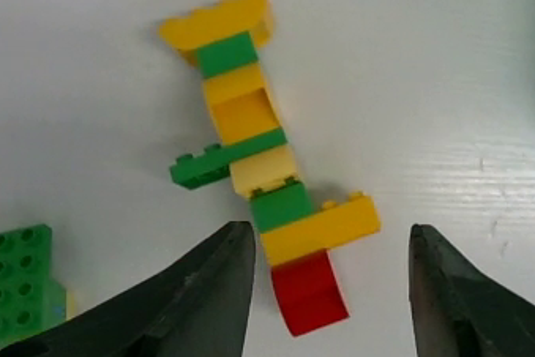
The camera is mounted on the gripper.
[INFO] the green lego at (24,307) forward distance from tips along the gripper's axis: 0.068 meters
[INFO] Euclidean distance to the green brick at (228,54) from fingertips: 0.207 meters
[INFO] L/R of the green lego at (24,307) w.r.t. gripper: left
